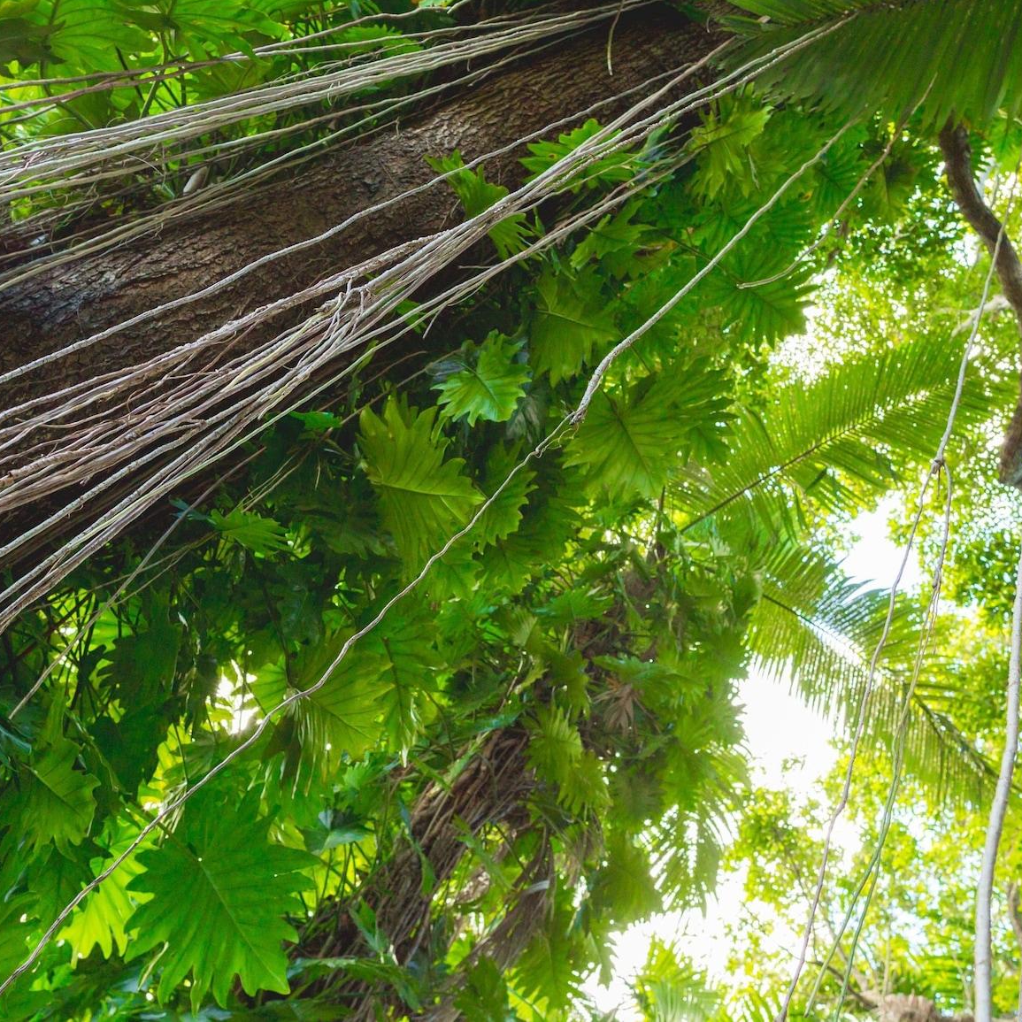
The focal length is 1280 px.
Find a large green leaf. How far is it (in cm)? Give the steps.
Pixel: (840, 431)
Opposite edges: (680, 502), (974, 378)
Apparent size = √((974 − 680)² + (502 − 378)²) = 319 px
Real size ≈ 100.0 cm
Distance = focal length × real size / apparent size = 1280 × 100.0 / 319 = 401.3 cm
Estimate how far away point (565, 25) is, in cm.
314.4
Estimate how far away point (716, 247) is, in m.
3.41
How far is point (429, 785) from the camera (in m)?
3.53
